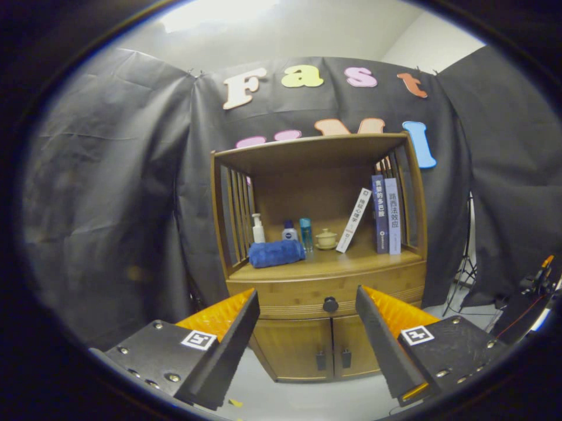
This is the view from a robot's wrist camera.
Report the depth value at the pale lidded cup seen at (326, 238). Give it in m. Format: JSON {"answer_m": 0.683}
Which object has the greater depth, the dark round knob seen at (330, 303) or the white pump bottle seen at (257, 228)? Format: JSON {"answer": "white pump bottle"}
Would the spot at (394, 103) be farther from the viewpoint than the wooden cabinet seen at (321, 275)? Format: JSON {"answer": true}
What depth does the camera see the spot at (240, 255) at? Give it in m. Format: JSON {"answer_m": 0.597}
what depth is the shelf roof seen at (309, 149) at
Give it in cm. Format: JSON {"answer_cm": 52.5}
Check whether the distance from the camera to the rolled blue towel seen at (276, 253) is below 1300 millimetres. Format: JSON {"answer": true}
